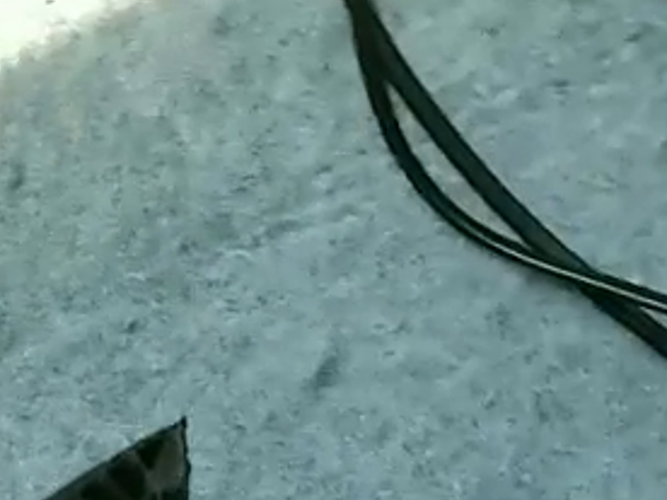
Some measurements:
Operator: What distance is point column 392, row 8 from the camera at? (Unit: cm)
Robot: 25.3 cm
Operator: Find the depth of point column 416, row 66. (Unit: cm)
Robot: 25.3 cm
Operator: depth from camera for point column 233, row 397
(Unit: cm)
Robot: 26.8 cm
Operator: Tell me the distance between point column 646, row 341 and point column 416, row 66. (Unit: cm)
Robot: 8.1 cm
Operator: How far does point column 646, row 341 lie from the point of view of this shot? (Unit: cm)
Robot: 25.2 cm
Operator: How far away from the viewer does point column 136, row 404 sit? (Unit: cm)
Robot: 27.1 cm
